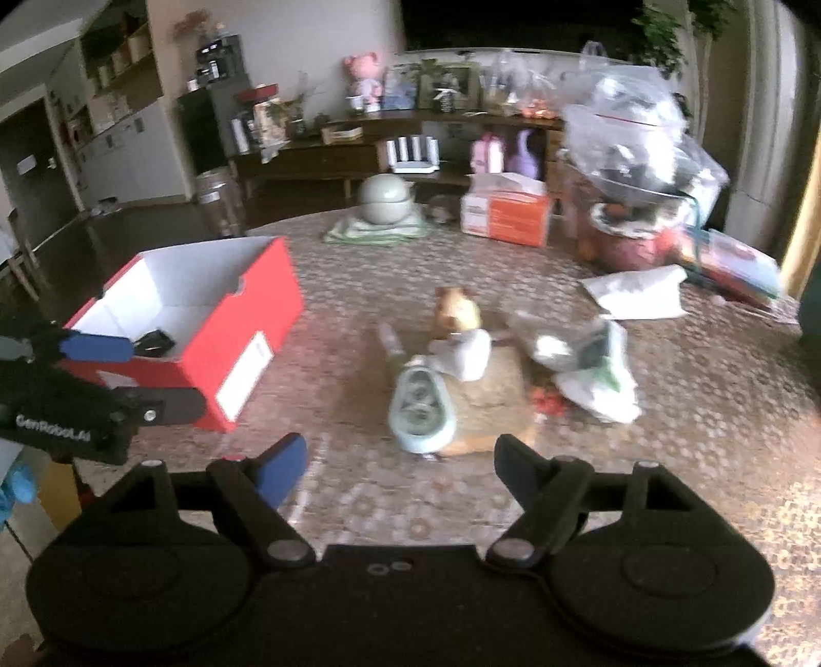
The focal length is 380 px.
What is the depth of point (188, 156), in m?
2.44
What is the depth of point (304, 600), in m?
0.04
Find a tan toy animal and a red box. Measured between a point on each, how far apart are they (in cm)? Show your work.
Tan toy animal: pixel (457, 313), depth ≈ 35.1 cm
Red box: pixel (229, 297), depth ≈ 34.0 cm
Difference in the image plane ≈ 21.7 cm
Depth difference = 35.1 - 34.0 = 1.1 cm
Distance = sqrt(difference in the image plane^2 + depth difference^2) = sqrt(21.7^2 + 1.1^2) = 21.7 cm
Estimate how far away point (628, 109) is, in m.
0.35
